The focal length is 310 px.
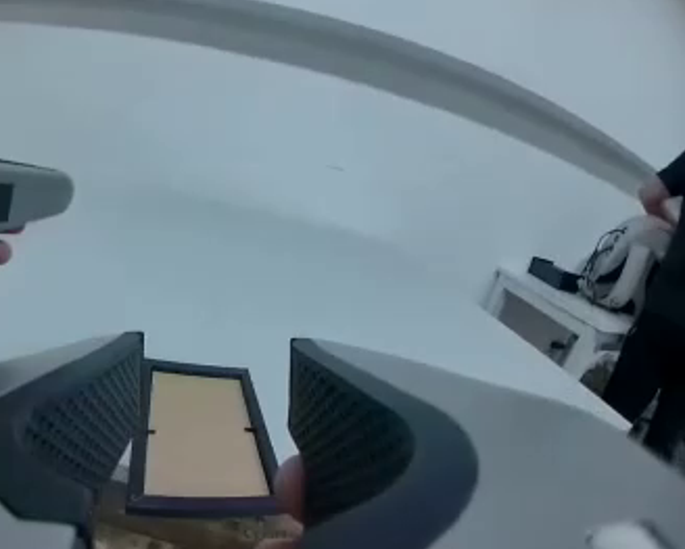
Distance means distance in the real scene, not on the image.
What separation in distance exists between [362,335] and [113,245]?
1.502 ft

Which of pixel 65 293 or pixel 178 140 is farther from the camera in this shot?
pixel 178 140

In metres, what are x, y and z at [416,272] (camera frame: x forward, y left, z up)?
(0.945, -0.208, 0.003)

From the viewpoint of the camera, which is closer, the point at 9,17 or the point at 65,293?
the point at 65,293

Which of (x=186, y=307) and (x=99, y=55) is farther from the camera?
(x=99, y=55)

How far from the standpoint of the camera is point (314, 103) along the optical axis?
1.011 meters

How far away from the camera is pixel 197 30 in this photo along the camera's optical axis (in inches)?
31.56

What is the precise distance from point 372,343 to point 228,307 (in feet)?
0.714

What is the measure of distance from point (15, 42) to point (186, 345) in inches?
58.33

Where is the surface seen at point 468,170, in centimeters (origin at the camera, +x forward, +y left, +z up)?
(125.4, -51.8, 38.4)

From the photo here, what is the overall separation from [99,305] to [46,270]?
0.382ft

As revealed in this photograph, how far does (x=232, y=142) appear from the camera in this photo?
98.7cm

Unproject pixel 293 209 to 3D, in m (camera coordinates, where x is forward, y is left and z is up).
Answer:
(1.132, 0.171, 0.231)

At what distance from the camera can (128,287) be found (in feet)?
1.265

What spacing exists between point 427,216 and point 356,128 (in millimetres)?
441

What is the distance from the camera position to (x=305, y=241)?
0.929m

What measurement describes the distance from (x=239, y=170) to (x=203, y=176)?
0.133m

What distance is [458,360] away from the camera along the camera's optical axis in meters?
0.521

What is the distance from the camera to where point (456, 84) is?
111.8 cm

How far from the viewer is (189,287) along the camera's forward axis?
1.489 ft

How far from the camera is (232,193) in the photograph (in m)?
1.053
